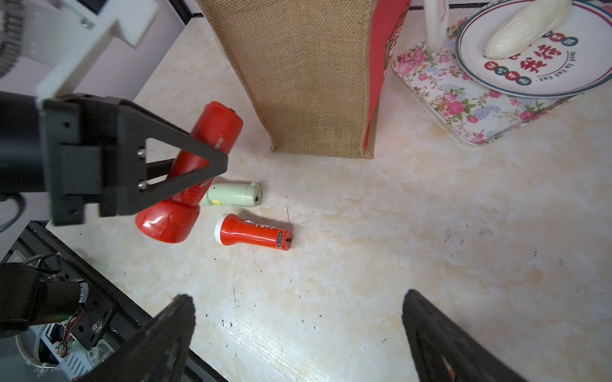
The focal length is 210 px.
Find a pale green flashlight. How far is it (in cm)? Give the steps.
Position in the image: (235, 195)
Edges: (231, 181), (231, 205)
Size in pixels = 205 - 181 = 24 px
Actual size ~ 4.0 cm
Depth = focal length * actual size / size in pixels = 210 * 4.0 / 24 = 35.0 cm
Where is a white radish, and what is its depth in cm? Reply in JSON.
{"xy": [527, 28], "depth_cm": 31.7}
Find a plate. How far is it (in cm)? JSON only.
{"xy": [473, 33], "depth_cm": 37.7}
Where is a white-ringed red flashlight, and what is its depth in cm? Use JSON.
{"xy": [252, 234], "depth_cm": 32.5}
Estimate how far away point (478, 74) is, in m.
0.35
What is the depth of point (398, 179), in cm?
33.5
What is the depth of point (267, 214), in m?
0.37
